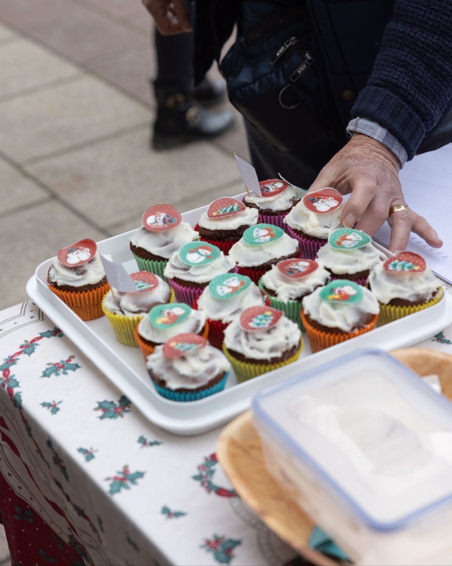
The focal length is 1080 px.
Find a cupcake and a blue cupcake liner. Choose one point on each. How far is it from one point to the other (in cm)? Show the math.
Cupcake: at (187, 368), depth ≈ 92.2 cm
Blue cupcake liner: at (191, 394), depth ≈ 92.2 cm
Offset in the image plane ≈ 2.2 cm
Depth offset = 92.2 − 92.2 = 0.0 cm
Straight-line distance = √(offset in the image plane² + depth offset²) = √(2.2² + 0.0²) = 2.2 cm
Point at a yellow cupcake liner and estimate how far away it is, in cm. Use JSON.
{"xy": [256, 368], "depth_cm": 95.3}
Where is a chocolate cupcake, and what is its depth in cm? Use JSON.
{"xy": [160, 237], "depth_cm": 113.5}
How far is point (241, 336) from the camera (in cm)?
96.4
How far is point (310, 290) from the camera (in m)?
1.032
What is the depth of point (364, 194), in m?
1.108
